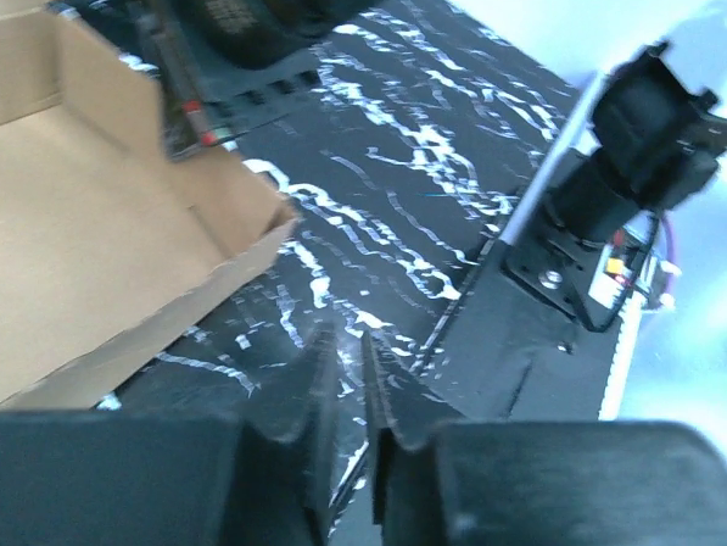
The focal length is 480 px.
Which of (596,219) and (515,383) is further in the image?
(596,219)

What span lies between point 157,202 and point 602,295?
1.107ft

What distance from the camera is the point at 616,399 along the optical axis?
334mm

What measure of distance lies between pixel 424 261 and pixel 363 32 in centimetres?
27.5

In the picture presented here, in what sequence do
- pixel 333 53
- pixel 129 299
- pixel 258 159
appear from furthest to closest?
1. pixel 333 53
2. pixel 258 159
3. pixel 129 299

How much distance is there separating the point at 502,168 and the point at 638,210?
0.398 ft

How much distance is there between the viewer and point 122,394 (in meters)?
0.23

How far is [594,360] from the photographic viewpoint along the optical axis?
345mm

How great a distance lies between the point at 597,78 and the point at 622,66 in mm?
320

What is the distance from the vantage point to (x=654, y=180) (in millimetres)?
318

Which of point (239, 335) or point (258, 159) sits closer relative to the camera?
point (239, 335)

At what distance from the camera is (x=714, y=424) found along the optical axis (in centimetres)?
35.7

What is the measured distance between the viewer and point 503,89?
0.51m

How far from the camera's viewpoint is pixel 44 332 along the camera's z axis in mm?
237

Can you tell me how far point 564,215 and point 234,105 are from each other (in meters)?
0.29

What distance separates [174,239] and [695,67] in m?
0.33

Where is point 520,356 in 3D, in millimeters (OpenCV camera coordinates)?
(107, 57, 325)

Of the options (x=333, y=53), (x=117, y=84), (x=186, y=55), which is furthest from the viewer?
(x=333, y=53)

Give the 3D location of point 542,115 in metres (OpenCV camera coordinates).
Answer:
(0.192, -0.169, 0.510)

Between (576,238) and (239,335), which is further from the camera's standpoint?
(576,238)

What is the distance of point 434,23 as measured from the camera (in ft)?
1.76

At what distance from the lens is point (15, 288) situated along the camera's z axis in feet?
0.80

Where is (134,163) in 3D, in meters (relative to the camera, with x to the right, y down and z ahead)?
(-0.150, -0.071, 0.308)
